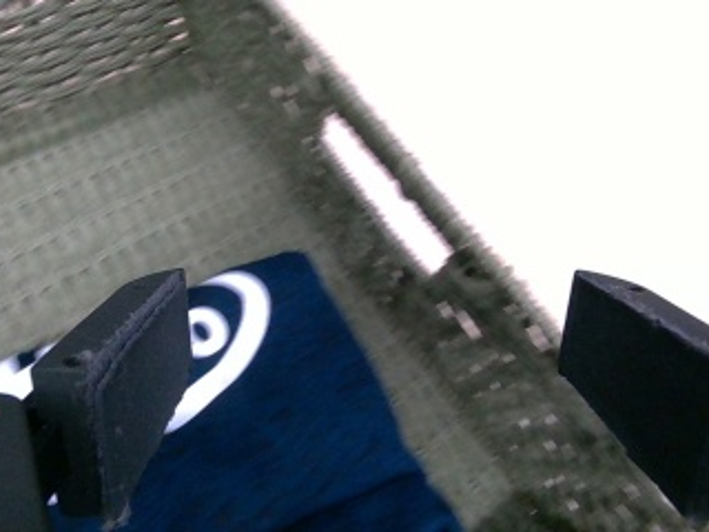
### Estimate depth: the point at (x=382, y=38).
A: 35.8cm
B: 7.4cm
C: 3.4cm
D: 16.3cm
A: 35.8cm

### Check which of the point at (x=457, y=91) and the point at (x=178, y=151) is farther from the camera.
A: the point at (x=178, y=151)
B: the point at (x=457, y=91)
B: the point at (x=457, y=91)

### Need depth of the point at (x=284, y=94) from the camera.
A: 89.1cm
B: 44.8cm
C: 11.3cm
D: 22.6cm
D: 22.6cm

